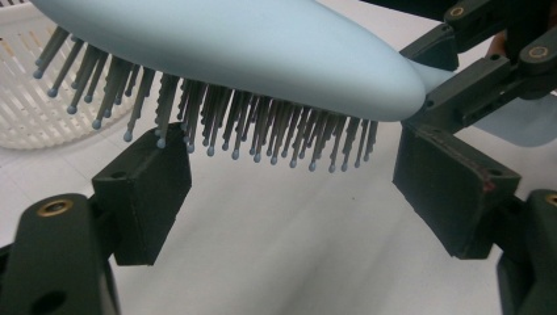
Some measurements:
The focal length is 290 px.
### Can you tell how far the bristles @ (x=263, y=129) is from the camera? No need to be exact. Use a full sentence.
Measured from the camera, the bristles @ (x=263, y=129) is 9 cm away.

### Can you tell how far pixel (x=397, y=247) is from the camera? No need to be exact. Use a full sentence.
Measured from the camera, pixel (x=397, y=247) is 17 cm away.

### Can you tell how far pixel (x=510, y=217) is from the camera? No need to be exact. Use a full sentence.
Measured from the camera, pixel (x=510, y=217) is 7 cm away.

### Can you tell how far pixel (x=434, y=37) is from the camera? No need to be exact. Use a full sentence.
Measured from the camera, pixel (x=434, y=37) is 13 cm away.

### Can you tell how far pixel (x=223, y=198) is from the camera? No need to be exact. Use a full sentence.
Measured from the camera, pixel (x=223, y=198) is 19 cm away.

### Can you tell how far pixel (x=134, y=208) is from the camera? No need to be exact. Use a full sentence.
Measured from the camera, pixel (x=134, y=208) is 7 cm away.

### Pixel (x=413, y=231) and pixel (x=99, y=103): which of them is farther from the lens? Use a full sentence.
Of pixel (x=413, y=231) and pixel (x=99, y=103), the camera is farther from pixel (x=99, y=103).

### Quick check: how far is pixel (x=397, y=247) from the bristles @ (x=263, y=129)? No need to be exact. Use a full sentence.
The bristles @ (x=263, y=129) lies at a distance from pixel (x=397, y=247) of about 13 cm.

